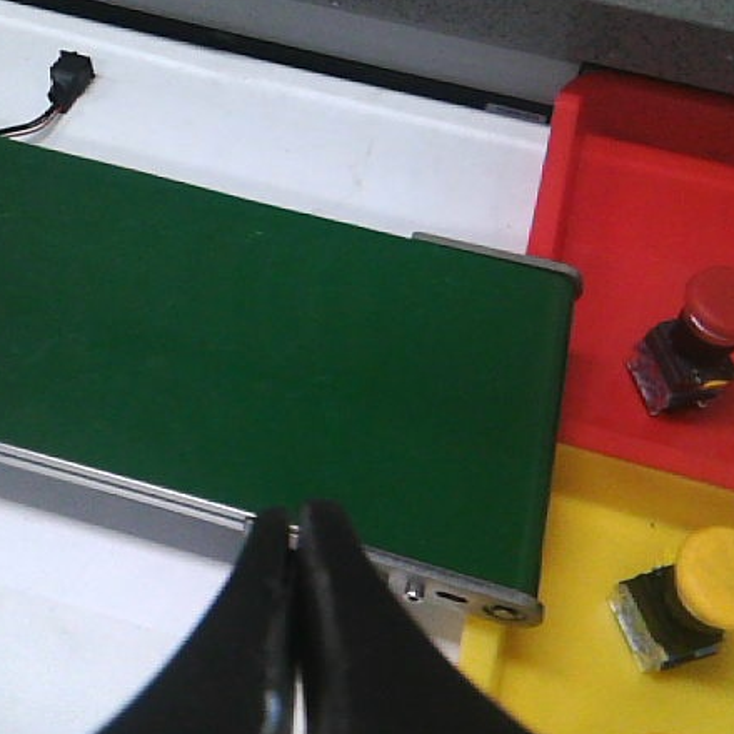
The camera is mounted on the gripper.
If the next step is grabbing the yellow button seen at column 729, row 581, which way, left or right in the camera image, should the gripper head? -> right
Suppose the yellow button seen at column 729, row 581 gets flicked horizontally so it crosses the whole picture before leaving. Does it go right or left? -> left
